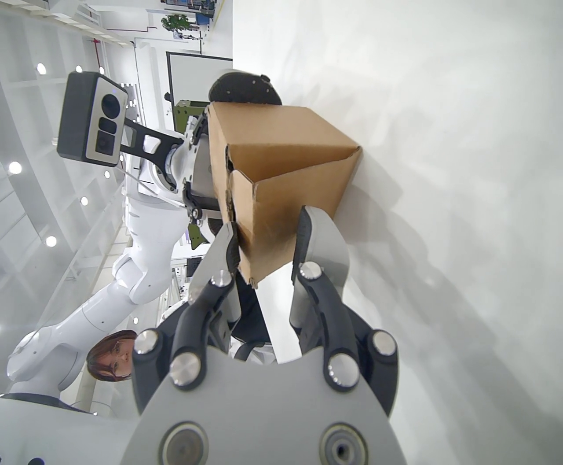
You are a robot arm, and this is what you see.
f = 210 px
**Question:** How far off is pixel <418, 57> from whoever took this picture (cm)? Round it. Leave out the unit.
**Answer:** 8

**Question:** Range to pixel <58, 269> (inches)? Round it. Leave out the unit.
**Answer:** 149

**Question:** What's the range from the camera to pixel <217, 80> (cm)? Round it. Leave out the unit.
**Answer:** 14

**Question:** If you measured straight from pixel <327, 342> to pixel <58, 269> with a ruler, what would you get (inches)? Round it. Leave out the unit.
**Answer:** 227

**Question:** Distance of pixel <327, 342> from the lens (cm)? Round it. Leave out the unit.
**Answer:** 6

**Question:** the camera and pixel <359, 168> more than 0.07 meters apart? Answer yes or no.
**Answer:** Yes.

